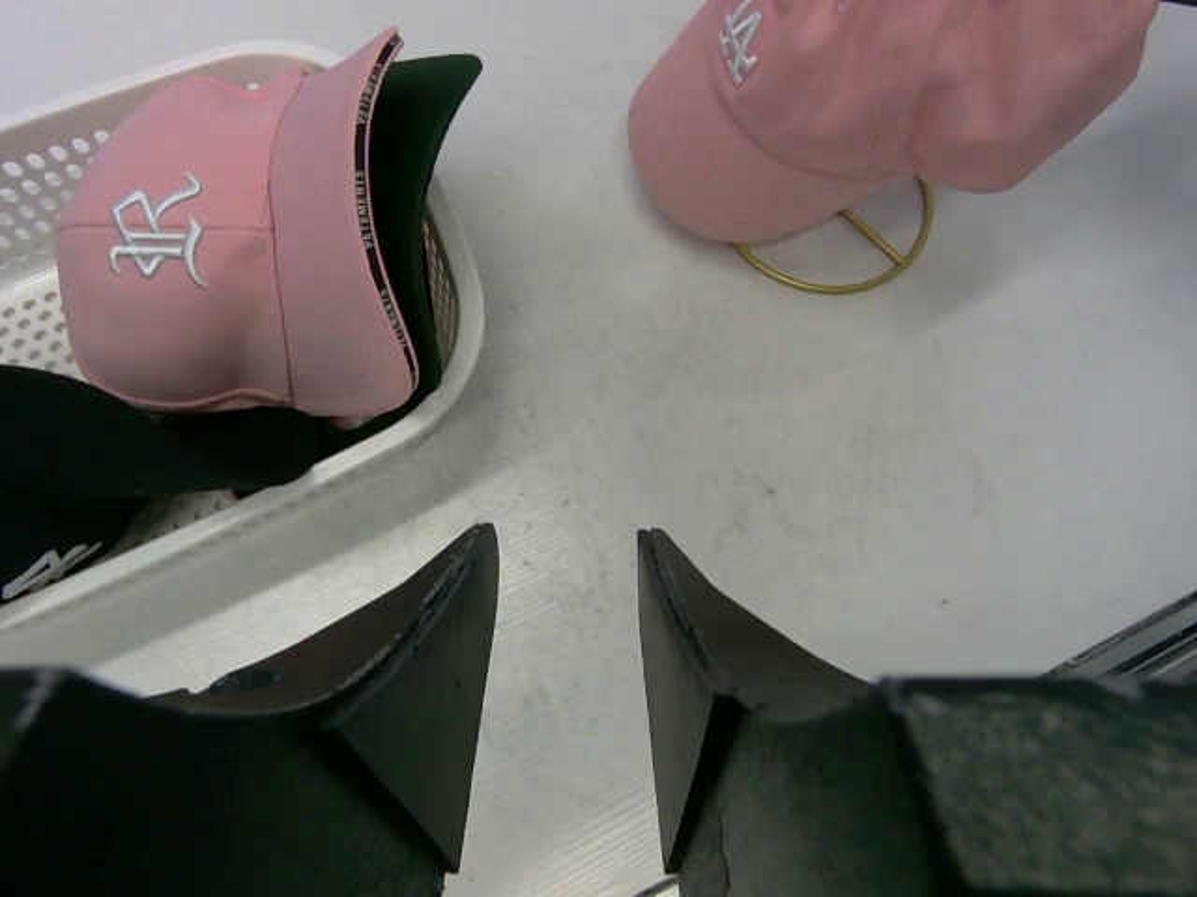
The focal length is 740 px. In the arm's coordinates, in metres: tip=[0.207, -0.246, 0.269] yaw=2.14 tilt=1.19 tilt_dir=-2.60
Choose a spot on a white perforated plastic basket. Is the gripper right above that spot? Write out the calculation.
White perforated plastic basket: pixel (459, 318)
Going straight down, the gripper lands at: (556, 632)
Error right in the picture ≈ -0.050 m
Error up in the picture ≈ 0.135 m
Picture right, in the arm's axes = (cos(yaw), sin(yaw)) = (cos(2.14), sin(2.14)) = (-0.539, 0.842)
Picture up, in the arm's axes = (-sin(yaw), cos(yaw)) = (-0.842, -0.539)
Move = error right × picture right + error up × picture up = -0.050 × (-0.539, 0.842) + 0.135 × (-0.842, -0.539) = (-0.087, -0.115) m
Goal = tip + move = (0.207, -0.246) + (-0.087, -0.115) = (0.120, -0.361) m
Length of the move = √((-0.087)² + (-0.115)²) = 0.144 m
Lined up (within 0.02 m)? 0.144 ≥ 0.02, so no
